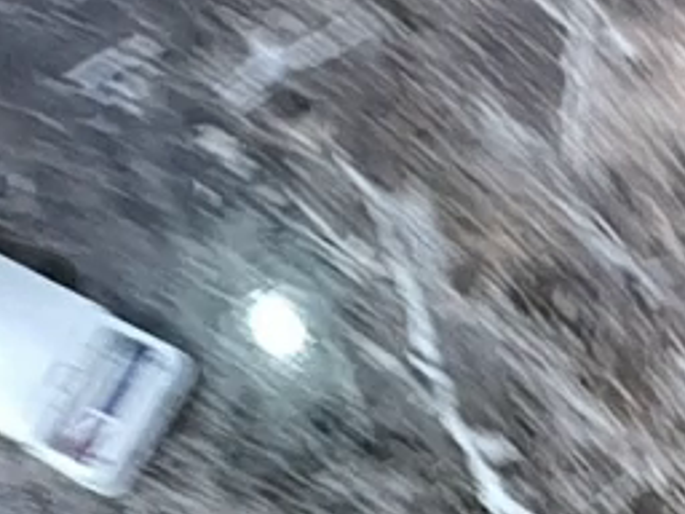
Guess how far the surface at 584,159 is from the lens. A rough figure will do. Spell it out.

thirty-two centimetres

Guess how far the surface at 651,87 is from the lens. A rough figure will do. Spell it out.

thirty-three centimetres

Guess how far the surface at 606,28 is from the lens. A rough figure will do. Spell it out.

thirty-five centimetres

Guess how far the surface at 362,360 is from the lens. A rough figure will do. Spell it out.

thirty centimetres

